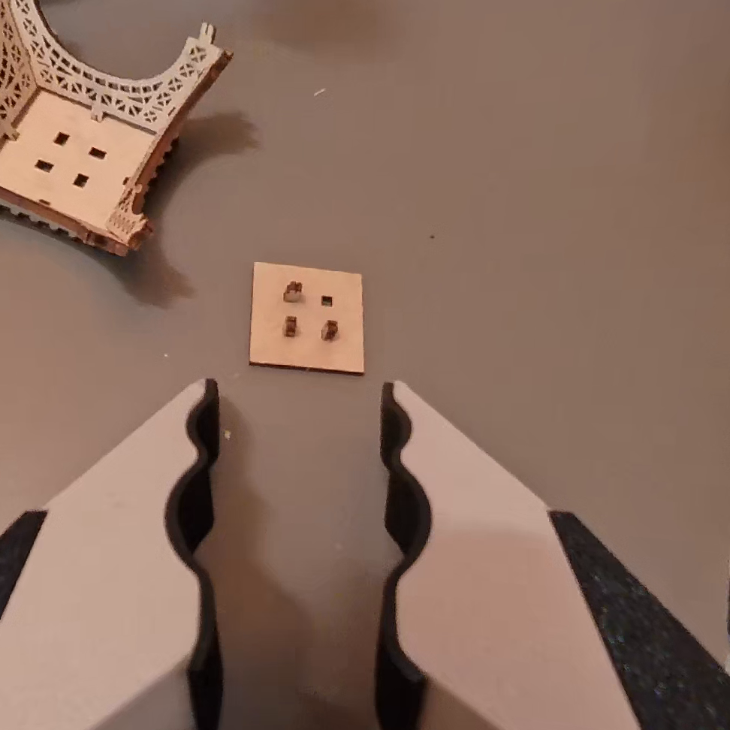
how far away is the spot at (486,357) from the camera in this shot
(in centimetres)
That's 18.9 centimetres.
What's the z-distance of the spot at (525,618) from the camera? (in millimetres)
Its depth is about 76 millimetres.
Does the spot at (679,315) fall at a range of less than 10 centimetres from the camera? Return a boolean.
False
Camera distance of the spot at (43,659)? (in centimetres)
Around 6.3 centimetres.
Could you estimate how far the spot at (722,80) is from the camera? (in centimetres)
Maybe 27.8 centimetres.
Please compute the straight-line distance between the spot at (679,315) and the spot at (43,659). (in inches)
It's about 8.4 inches.
